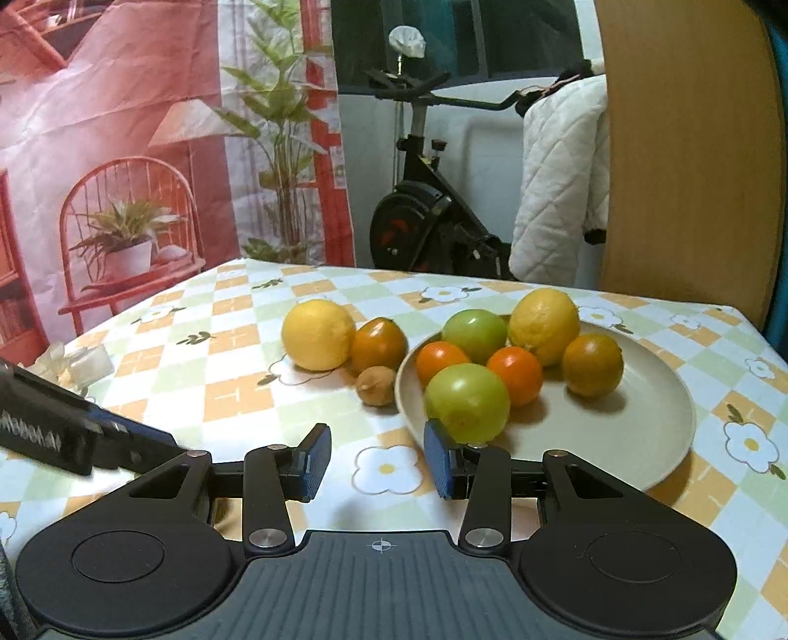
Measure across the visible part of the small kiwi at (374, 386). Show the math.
Actual span ≈ 2.7 cm
Edges: (373, 406), (376, 365)
Span in pixels = √((376 - 373)² + (406 - 365)²) = 41 px
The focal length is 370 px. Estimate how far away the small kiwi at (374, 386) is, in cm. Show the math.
Distance = focal length · actual span / span in pixels = 370 · 2.7 / 41 = 24.4 cm
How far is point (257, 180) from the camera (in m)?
0.959
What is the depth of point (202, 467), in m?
0.085
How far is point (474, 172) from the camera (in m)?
1.318
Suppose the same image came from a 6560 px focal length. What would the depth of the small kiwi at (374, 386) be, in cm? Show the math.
Distance = focal length · actual span / span in pixels = 6560 · 2.7 / 41 = 432.0 cm
